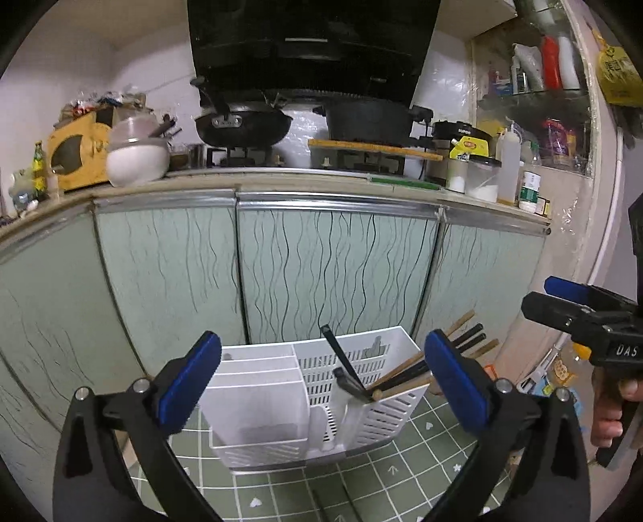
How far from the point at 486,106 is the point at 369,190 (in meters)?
0.928

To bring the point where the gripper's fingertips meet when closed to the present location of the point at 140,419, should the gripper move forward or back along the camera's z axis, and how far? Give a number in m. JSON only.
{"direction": "back", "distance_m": 0.083}

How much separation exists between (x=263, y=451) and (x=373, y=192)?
0.481 metres

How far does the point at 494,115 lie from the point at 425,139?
0.532m

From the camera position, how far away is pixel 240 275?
0.550 m

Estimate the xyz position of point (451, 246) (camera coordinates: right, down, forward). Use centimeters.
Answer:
(30.4, -4.6, 52.3)

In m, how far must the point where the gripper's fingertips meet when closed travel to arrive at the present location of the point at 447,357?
0.068

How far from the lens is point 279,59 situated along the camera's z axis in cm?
67.4

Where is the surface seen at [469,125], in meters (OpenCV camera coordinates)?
(0.561, -0.535, 0.699)

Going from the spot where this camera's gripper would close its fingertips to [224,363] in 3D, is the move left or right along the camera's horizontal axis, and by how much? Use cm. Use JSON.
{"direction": "left", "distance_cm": 9.3}

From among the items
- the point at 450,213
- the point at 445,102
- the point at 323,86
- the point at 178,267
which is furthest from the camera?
the point at 445,102

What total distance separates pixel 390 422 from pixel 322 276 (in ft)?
1.191

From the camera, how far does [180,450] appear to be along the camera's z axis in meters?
0.244

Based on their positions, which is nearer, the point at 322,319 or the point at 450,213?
the point at 450,213

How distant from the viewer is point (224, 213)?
48.8 cm

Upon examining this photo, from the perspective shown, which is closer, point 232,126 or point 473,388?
point 473,388

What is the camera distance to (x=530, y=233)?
1.716ft

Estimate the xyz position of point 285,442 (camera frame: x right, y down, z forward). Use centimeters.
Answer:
(-3.7, 18.4, 20.9)

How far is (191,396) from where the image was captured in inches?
2.98

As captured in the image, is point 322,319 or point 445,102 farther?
point 445,102

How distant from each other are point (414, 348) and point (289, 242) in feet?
1.147

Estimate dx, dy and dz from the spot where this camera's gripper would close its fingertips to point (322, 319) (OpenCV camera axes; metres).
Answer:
(0.005, 0.098, 0.477)

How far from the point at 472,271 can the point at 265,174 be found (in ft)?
1.818

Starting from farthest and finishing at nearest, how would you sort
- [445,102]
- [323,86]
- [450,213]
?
[445,102]
[323,86]
[450,213]

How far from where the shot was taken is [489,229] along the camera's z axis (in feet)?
1.677

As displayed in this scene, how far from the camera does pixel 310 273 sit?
554mm

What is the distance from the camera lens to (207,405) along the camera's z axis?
0.623 feet
